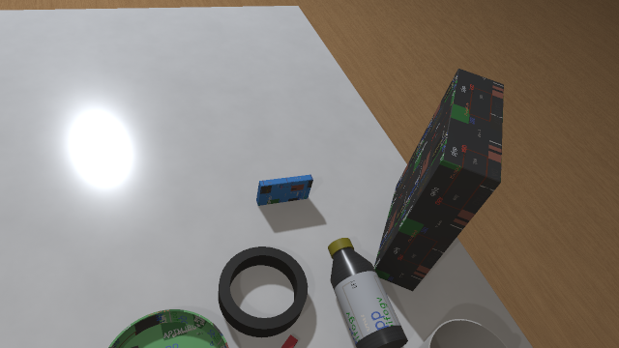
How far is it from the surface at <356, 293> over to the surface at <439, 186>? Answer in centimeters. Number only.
15.1
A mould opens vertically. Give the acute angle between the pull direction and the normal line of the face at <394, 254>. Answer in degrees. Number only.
90
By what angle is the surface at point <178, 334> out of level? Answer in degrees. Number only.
0
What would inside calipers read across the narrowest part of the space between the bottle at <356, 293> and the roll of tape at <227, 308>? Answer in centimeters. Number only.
2.8
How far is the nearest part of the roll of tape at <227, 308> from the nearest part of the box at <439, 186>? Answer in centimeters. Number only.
9.2
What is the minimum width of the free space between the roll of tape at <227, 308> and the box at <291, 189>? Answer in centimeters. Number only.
7.8
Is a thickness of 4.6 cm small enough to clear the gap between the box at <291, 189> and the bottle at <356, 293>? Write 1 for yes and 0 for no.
1
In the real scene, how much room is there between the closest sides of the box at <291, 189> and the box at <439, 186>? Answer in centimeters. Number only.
11.5
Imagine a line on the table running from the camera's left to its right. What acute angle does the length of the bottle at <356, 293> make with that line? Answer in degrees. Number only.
71
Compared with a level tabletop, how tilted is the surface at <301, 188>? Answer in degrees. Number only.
90
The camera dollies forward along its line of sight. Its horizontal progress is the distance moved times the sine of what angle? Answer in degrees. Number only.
43
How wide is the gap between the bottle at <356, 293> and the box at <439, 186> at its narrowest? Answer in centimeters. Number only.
1.2
